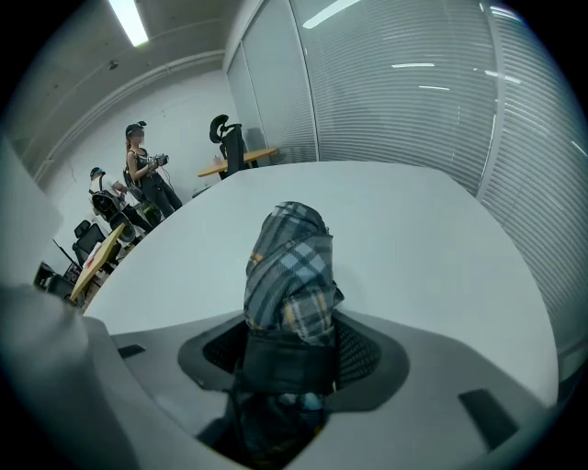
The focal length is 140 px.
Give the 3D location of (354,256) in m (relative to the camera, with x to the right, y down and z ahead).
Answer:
(0.072, 0.024, 0.161)

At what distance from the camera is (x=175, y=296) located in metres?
0.149

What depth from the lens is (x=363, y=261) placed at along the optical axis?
0.153m

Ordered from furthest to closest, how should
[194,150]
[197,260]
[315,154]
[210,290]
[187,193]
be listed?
1. [187,193]
2. [194,150]
3. [315,154]
4. [197,260]
5. [210,290]

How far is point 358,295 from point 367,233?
0.098m

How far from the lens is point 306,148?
108.7 centimetres

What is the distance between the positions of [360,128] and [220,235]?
885mm

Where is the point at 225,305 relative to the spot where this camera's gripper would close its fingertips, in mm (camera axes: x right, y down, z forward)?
(-70, 23, 29)

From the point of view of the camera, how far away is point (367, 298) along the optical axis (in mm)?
120

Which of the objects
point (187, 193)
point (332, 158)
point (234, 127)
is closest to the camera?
point (234, 127)

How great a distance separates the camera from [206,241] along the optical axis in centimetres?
23.9

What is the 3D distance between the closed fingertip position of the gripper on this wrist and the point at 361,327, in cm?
6.0

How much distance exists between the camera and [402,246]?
0.159m

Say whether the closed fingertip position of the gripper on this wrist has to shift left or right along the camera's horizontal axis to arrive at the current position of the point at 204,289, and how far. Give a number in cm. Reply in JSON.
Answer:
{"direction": "left", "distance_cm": 11.1}

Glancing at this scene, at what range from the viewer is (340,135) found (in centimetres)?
76.2

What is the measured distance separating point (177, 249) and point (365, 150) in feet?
3.126

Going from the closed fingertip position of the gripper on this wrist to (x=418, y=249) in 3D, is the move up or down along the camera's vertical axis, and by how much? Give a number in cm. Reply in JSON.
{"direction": "up", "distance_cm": 3.6}

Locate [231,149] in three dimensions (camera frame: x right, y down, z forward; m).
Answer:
(-0.409, -0.559, 0.752)

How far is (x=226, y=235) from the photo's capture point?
0.794 feet

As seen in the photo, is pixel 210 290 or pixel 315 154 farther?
pixel 315 154

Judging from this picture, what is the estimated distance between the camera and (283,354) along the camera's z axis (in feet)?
0.219

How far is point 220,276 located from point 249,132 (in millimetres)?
2478

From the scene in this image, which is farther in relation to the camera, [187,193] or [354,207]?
[187,193]

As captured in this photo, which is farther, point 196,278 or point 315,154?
point 315,154

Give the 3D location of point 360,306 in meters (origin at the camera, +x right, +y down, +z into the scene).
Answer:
(0.062, 0.066, 0.116)

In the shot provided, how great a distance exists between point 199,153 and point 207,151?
14.7 centimetres

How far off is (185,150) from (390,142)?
300.5 cm
